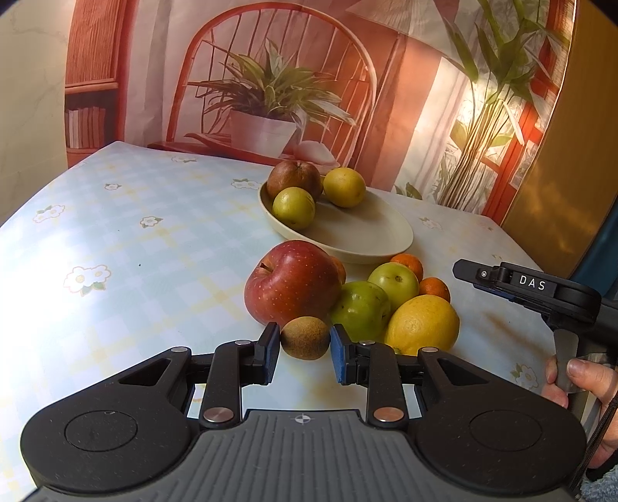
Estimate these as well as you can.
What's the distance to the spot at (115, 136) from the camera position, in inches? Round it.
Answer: 20in
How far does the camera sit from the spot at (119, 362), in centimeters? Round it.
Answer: 16cm
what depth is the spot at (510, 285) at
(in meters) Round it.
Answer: 0.16m
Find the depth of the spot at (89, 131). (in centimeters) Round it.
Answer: 49cm
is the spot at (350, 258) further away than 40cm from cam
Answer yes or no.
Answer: no
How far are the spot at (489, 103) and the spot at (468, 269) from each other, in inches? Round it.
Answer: 22in
